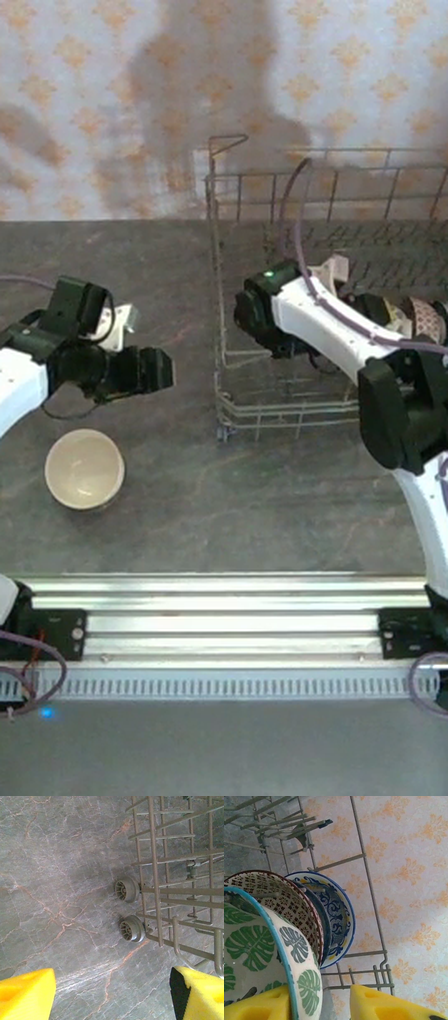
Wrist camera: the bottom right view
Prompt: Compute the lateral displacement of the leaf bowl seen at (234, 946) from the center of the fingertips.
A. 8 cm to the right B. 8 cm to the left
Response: B

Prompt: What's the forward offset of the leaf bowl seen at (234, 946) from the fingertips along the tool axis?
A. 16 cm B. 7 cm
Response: B

